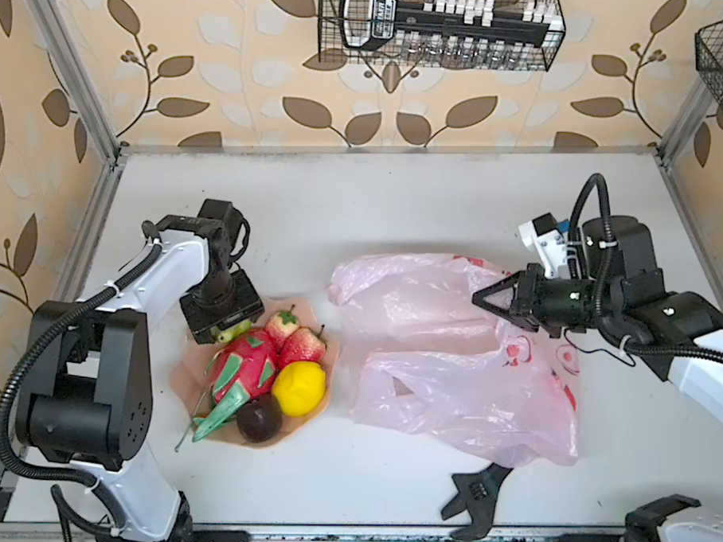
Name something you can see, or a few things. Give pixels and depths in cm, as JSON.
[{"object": "yellow lemon", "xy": [298, 388], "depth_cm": 82.6}, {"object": "black socket set holder", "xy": [373, 16], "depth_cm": 85.6}, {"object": "dark purple mangosteen", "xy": [259, 419], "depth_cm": 78.4}]
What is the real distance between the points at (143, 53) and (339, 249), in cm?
51.4
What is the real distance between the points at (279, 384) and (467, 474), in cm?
29.3
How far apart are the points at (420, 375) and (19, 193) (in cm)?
71.2
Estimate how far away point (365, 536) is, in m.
0.784
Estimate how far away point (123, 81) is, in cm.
113.0
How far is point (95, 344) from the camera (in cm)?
51.8
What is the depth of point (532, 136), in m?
1.234
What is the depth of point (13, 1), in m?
0.937
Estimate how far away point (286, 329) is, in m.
0.902
